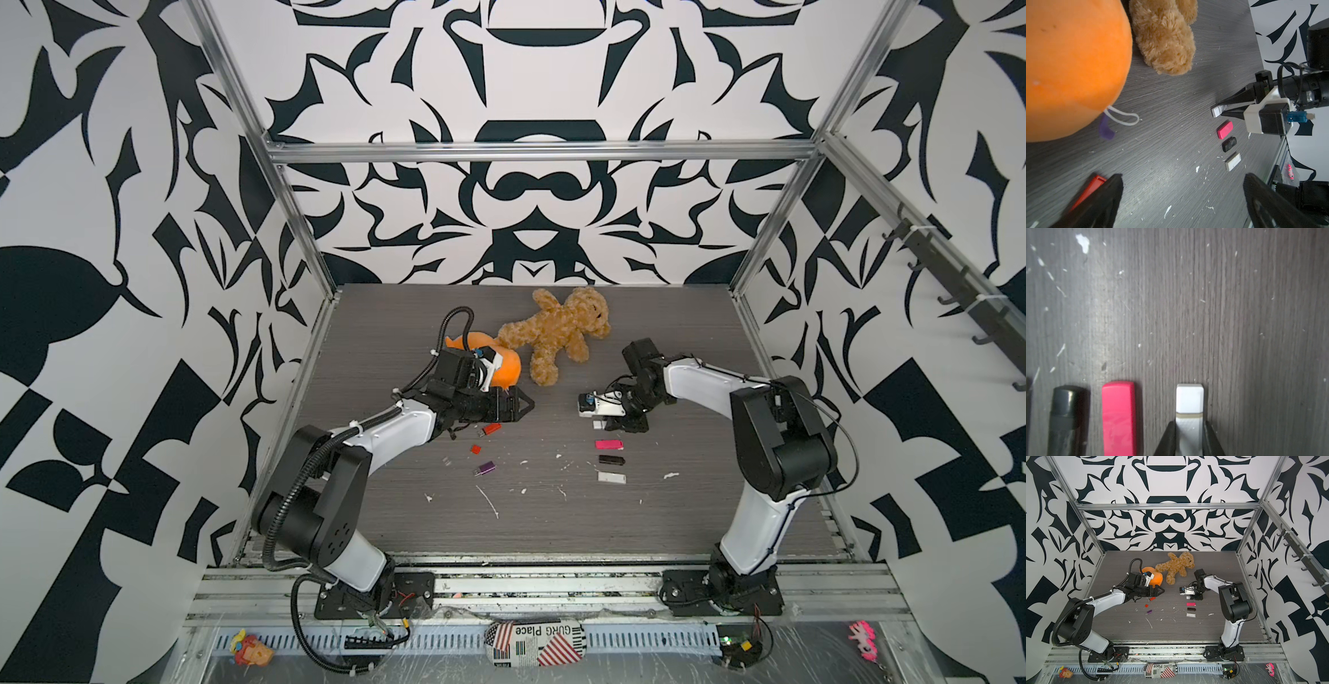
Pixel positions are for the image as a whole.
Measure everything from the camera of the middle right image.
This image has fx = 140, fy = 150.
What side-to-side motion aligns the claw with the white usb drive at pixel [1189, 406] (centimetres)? left by 0.2 cm
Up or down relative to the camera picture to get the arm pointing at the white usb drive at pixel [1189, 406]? up
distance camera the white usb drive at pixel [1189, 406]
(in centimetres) approx. 8.7 cm
